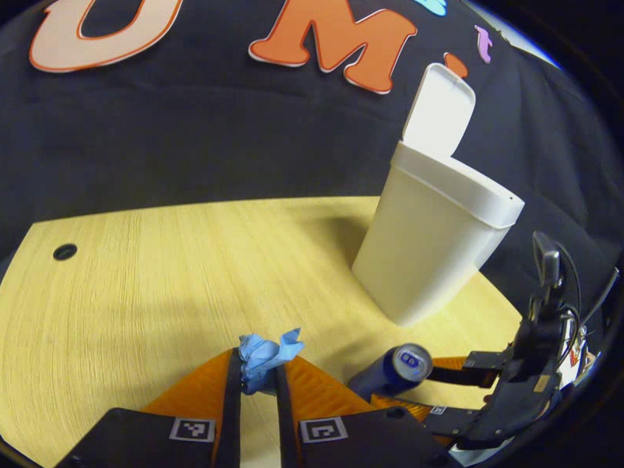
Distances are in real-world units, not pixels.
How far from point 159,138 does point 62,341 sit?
1.253ft

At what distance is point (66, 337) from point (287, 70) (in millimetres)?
559

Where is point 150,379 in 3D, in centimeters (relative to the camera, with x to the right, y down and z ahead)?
(-17.7, 19.5, 19.8)

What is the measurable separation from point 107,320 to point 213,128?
0.366 meters

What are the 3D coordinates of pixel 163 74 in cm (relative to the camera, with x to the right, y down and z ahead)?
(-18.5, -26.0, 23.1)

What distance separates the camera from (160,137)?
30.8cm

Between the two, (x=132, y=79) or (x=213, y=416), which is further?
(x=132, y=79)

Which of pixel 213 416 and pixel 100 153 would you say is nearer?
pixel 213 416

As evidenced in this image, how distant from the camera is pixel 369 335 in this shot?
0.376 m

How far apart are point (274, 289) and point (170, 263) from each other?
178 mm

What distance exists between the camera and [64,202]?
28.7cm

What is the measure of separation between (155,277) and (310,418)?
341mm

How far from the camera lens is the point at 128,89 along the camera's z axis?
8.73 inches

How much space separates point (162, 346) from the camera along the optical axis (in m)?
0.238

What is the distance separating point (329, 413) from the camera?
7.4 cm

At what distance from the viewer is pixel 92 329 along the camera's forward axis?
0.690ft

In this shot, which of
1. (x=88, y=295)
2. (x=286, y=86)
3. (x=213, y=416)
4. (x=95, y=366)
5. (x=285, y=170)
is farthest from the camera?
(x=285, y=170)

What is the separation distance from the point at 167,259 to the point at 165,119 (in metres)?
0.256

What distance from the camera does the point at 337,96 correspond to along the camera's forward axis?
0.379 metres

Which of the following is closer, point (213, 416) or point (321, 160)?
point (213, 416)

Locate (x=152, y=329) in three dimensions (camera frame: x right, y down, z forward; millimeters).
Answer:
(-199, 141, 249)

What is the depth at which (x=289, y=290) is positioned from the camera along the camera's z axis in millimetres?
404

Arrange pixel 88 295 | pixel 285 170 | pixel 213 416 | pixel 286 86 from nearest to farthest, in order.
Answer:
pixel 213 416 → pixel 88 295 → pixel 286 86 → pixel 285 170
